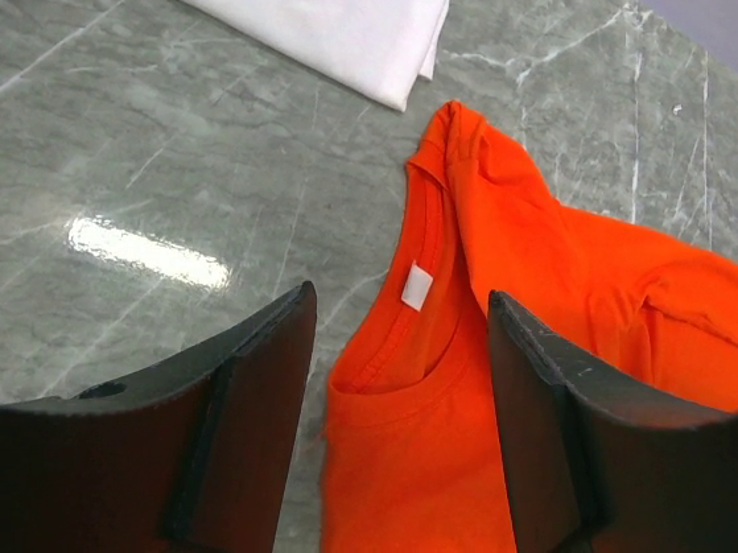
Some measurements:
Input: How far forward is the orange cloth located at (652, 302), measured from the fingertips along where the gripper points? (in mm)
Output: ~160 mm
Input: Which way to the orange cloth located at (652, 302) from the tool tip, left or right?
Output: Right
